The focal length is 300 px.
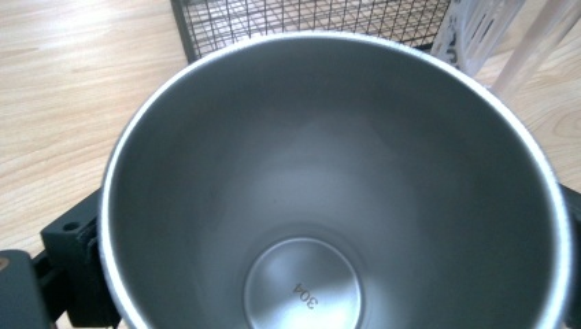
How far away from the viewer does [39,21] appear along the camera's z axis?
0.333 metres

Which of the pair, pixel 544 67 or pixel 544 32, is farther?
pixel 544 67

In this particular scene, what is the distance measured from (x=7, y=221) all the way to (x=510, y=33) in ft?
1.200

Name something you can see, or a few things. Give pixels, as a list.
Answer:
- empty steel cup (329, 192)

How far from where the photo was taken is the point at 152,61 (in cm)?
29.2

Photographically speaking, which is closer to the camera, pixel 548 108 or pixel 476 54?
pixel 476 54

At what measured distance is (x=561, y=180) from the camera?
0.213 meters

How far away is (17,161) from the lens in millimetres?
220

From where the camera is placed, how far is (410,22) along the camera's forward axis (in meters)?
0.331

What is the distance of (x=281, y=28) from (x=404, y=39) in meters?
0.131

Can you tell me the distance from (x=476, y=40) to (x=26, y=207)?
322 millimetres

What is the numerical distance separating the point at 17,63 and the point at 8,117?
0.260 feet

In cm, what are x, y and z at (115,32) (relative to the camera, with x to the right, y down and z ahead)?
(-19.1, -14.5, 32.2)

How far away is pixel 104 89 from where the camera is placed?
0.267 m

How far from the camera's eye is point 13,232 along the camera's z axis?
188 mm

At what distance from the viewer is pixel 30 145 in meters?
0.229

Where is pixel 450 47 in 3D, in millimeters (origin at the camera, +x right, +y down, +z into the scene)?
(114, -84, 211)

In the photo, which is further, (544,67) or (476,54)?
(544,67)
